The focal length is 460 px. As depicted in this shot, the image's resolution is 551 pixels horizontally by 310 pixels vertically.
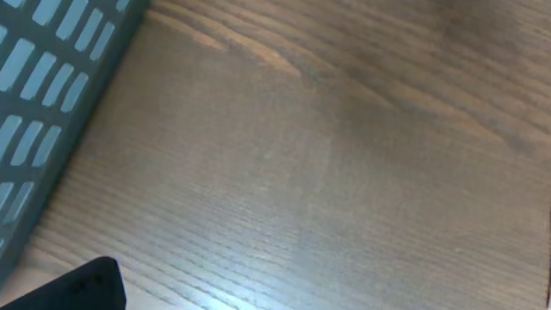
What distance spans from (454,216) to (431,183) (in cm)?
2.9

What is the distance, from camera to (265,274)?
330mm

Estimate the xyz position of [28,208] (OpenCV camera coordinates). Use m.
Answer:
(-0.156, 0.033, 0.320)

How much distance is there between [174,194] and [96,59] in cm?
10.6

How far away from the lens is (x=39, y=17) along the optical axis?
0.768 feet

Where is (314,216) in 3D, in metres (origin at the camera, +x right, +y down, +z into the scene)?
(0.029, 0.044, 0.330)

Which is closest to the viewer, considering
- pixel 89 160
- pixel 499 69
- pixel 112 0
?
pixel 112 0

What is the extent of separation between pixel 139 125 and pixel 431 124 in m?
0.22

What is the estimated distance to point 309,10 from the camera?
0.35 m

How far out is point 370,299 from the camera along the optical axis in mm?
320

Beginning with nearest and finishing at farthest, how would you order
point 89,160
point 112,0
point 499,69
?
point 112,0, point 499,69, point 89,160

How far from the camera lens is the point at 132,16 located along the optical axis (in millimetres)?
335

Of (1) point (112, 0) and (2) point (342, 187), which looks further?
(2) point (342, 187)

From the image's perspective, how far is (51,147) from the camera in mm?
308

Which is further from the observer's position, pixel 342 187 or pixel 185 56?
pixel 185 56

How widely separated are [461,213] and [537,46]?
0.470 ft

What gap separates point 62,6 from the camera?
0.25 metres

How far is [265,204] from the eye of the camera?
0.34m

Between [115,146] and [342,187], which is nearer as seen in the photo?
[342,187]

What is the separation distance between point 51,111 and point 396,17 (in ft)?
0.80

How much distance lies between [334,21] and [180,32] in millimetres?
118

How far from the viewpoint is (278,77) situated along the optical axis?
0.34 metres

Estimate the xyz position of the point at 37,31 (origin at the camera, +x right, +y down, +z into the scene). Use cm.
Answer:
(-11.6, -6.1, 23.7)
